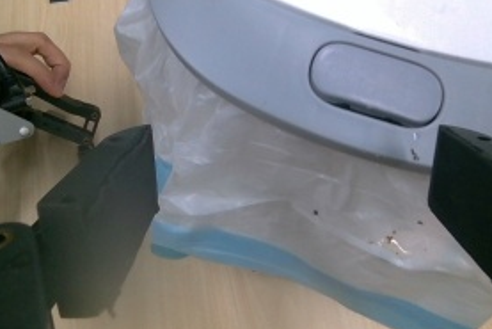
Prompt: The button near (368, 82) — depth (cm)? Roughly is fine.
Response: 12 centimetres

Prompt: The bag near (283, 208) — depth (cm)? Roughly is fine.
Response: 15 centimetres

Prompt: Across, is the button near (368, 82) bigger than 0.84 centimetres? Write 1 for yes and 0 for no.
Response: 1

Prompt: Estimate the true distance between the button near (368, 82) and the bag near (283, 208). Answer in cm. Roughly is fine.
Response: 6 centimetres

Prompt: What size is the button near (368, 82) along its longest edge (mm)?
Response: 40 millimetres

